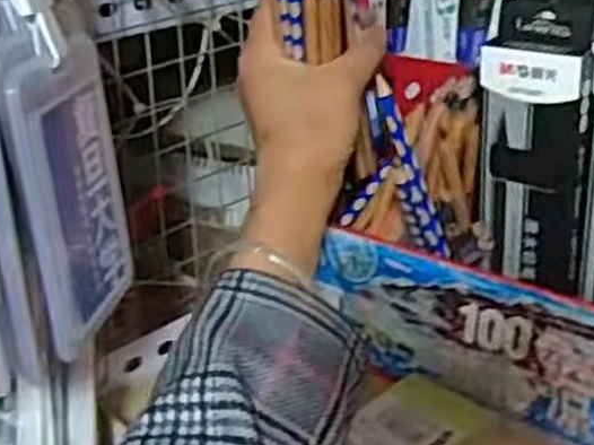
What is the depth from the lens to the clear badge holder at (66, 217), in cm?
32.6
